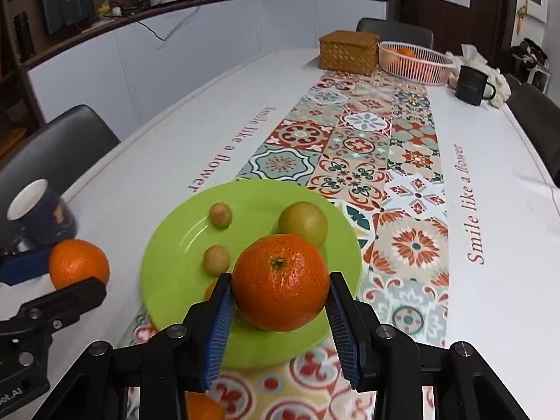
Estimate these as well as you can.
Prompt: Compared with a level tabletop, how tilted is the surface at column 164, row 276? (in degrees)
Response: 21°

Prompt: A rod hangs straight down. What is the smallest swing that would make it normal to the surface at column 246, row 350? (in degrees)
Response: 14°

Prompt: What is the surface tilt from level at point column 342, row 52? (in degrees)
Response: 90°

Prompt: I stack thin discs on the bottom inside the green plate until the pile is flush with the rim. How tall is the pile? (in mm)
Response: 16mm

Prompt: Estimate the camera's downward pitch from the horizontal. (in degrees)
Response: 46°

